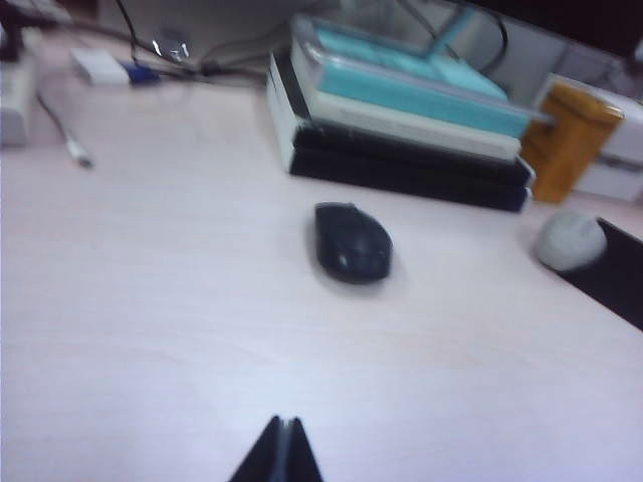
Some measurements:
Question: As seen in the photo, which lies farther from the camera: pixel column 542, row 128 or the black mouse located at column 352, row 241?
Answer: pixel column 542, row 128

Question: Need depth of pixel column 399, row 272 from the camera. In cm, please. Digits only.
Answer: 38.3

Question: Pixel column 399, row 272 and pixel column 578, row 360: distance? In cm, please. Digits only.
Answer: 15.5

